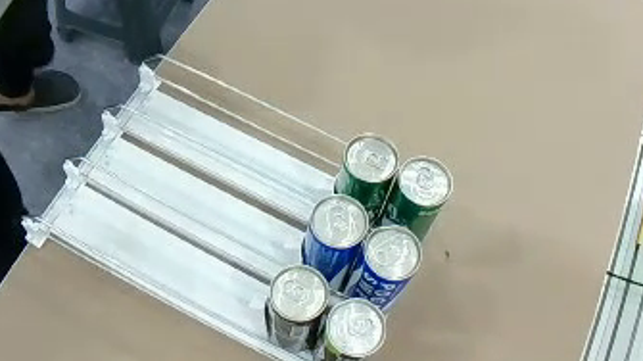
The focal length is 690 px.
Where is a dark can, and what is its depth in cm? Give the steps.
Location: (300, 287)
Edges: (268, 298), (321, 316)
Span in pixels = √((321 - 268)² + (316 - 298)²) = 56 px
True span ≈ 4.7 cm
Depth = focal length · true span / span in pixels = 690 · 4.7 / 56 = 57.9 cm
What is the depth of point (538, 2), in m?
0.95
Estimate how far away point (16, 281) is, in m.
0.68
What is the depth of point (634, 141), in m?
0.86
